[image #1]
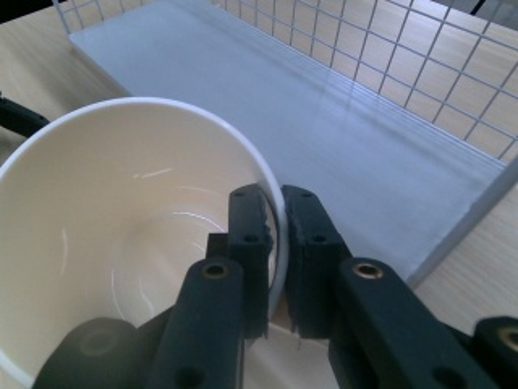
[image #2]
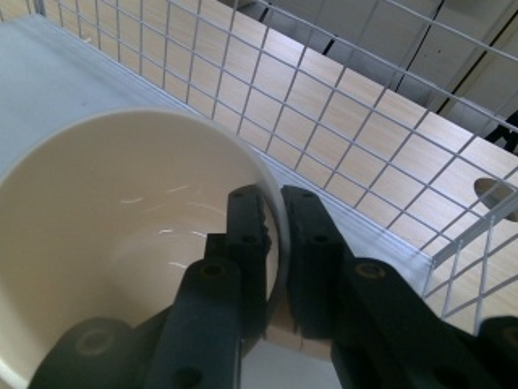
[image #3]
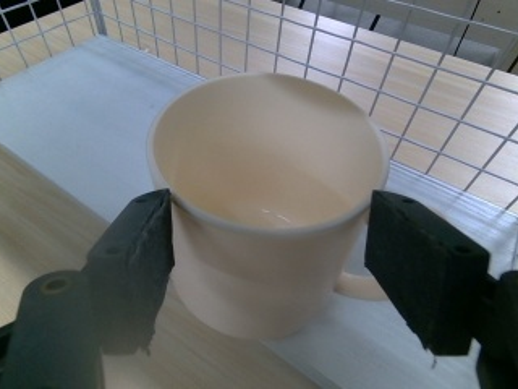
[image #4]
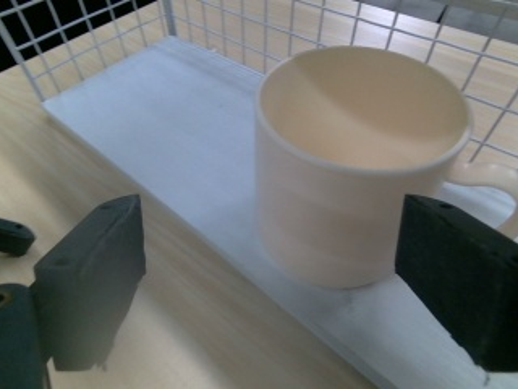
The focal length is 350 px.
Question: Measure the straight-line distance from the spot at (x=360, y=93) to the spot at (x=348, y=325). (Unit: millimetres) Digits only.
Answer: 114

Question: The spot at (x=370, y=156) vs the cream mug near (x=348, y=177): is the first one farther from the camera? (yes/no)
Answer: yes

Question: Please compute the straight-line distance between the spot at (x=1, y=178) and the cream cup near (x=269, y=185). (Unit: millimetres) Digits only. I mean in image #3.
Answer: 195

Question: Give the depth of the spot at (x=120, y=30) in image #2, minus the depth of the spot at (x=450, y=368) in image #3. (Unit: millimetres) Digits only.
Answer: 184

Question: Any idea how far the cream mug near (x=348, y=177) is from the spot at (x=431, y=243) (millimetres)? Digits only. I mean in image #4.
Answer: 39

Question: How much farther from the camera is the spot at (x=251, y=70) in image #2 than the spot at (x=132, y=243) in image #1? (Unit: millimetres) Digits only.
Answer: 176

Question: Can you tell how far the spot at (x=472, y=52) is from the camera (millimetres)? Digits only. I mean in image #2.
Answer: 1181

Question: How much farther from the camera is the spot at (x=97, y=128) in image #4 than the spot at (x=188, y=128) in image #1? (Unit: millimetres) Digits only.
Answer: 127

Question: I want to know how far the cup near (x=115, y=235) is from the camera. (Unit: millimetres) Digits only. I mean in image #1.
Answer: 178

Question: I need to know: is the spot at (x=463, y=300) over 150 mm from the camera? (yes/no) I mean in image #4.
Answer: no

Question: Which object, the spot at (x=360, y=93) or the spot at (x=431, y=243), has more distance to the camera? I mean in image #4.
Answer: spot at (x=360, y=93)

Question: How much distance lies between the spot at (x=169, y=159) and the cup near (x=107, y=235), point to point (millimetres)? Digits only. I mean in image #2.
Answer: 48

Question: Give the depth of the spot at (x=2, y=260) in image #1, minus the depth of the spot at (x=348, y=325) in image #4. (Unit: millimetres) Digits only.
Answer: -67

